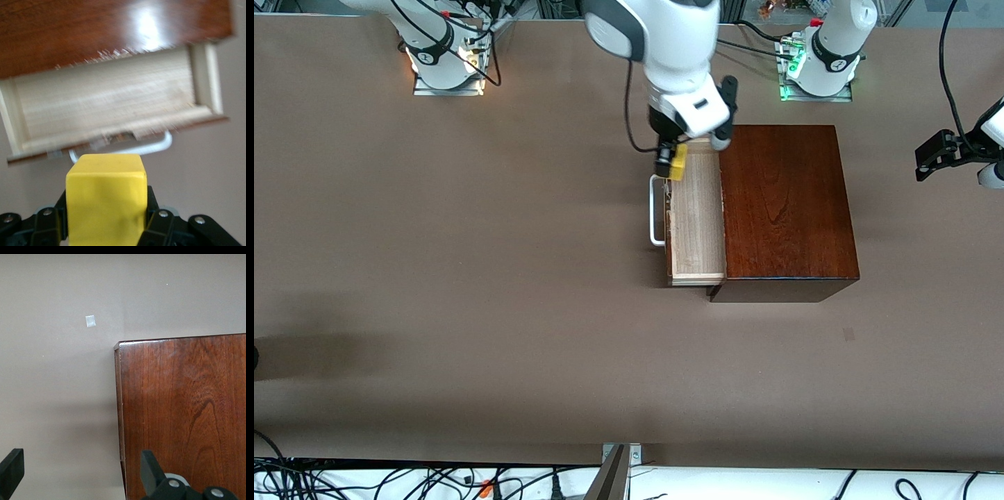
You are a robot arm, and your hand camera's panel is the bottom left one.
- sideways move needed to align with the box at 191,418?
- 18.4 centimetres right, more or less.
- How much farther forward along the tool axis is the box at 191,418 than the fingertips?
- The box at 191,418: 19.1 centimetres.
